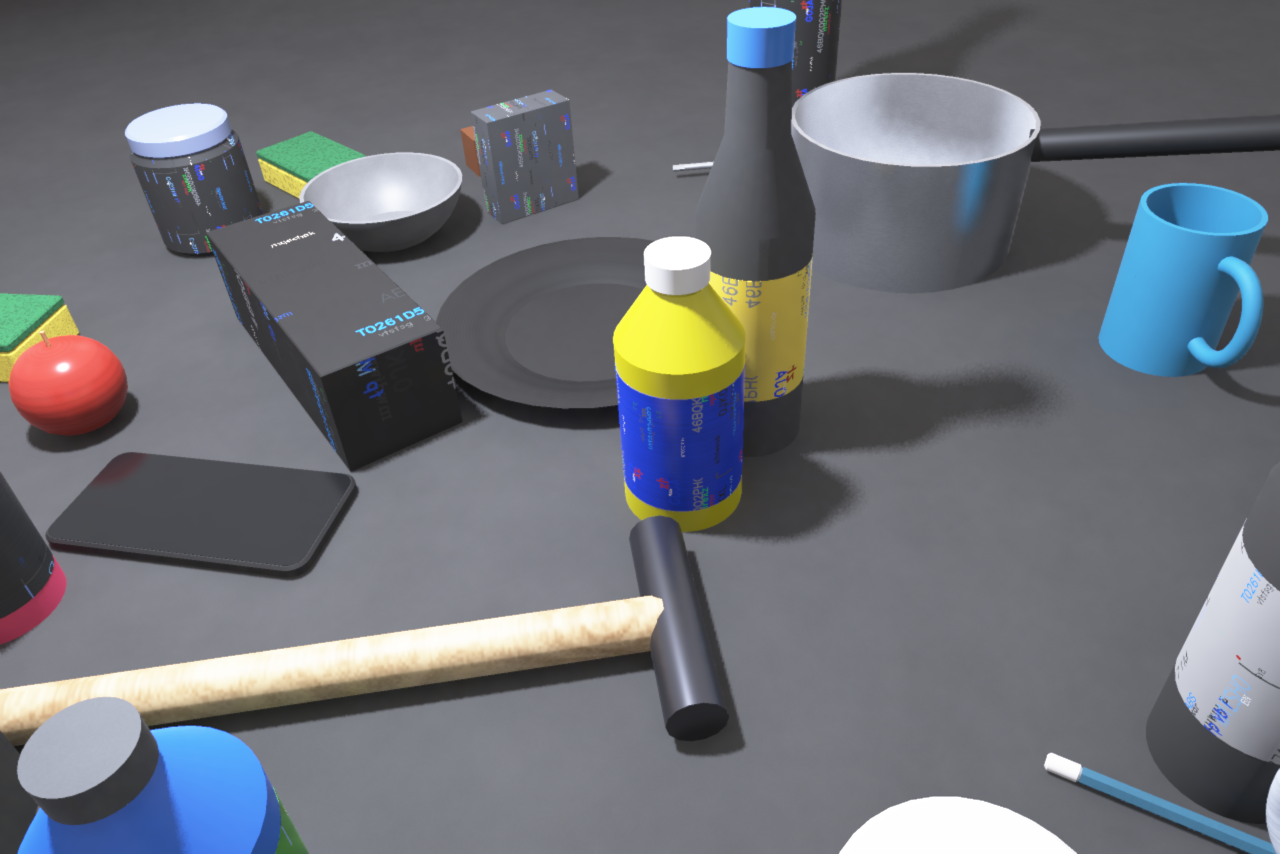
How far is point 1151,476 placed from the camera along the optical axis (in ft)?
1.700

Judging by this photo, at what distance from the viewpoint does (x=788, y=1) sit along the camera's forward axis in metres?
0.765

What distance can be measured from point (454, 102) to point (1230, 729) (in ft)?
2.914

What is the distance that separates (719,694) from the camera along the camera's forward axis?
15.73 inches

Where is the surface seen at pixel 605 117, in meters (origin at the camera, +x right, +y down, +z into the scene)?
(-0.034, -0.306, 0.947)

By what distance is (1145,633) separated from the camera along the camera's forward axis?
0.439 m

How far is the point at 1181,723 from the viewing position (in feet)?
1.209

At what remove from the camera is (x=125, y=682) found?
41.3 cm

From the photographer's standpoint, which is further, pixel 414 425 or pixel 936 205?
pixel 936 205

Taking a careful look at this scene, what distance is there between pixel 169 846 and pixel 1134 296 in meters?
0.559

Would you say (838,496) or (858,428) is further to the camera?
(858,428)

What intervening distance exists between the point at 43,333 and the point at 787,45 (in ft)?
1.471

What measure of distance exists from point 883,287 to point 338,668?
0.445 m

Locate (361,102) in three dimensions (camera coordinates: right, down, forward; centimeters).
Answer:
(-29.3, -34.2, 101.0)

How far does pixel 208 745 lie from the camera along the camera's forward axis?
286mm

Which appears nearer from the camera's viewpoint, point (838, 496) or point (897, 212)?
point (838, 496)

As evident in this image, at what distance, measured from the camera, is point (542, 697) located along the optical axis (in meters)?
0.427
